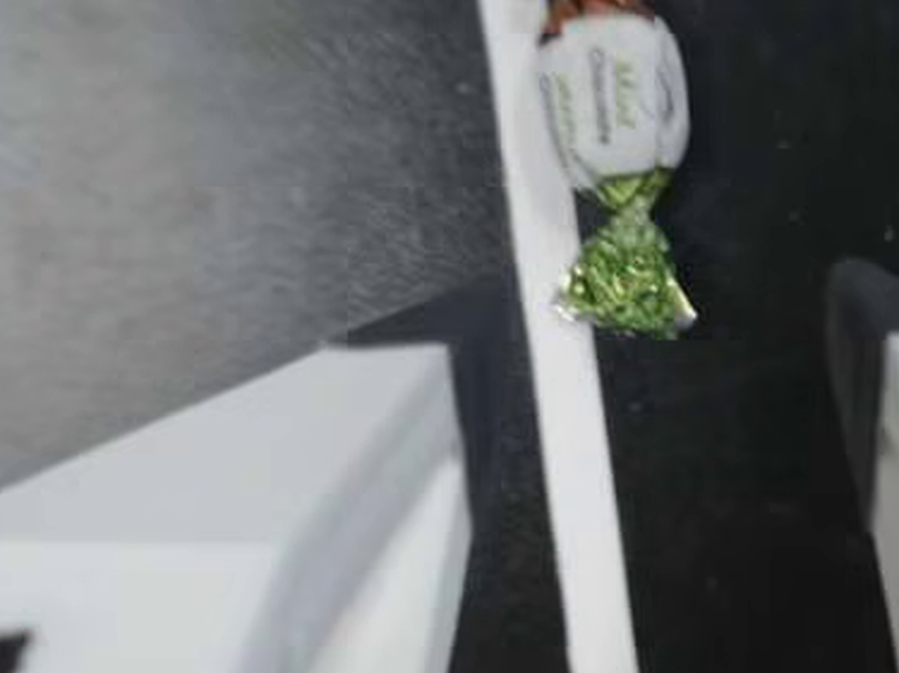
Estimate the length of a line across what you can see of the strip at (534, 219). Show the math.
Actual size ≈ 1.0 cm
Edge pixels: (508, 223), (577, 213)
Size in the image = √((577 - 508)² + (223 - 213)²) = 70 px
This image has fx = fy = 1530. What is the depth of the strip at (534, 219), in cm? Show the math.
Depth = focal length × actual size / size in the image = 1530 × 1.0 / 70 = 21.9 cm
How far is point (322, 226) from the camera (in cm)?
22.7
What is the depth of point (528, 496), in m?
0.224
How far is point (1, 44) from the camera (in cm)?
23.6
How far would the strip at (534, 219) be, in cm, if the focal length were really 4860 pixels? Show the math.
Depth = focal length × actual size / size in the image = 4860 × 1.0 / 70 = 69.4 cm
